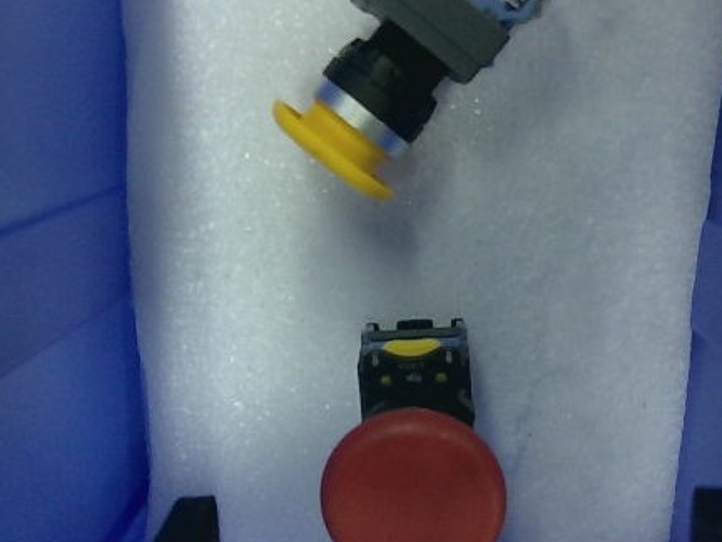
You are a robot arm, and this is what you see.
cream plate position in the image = can't see any cream plate
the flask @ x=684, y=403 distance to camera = not in frame
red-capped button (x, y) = x=413, y=506
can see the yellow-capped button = yes
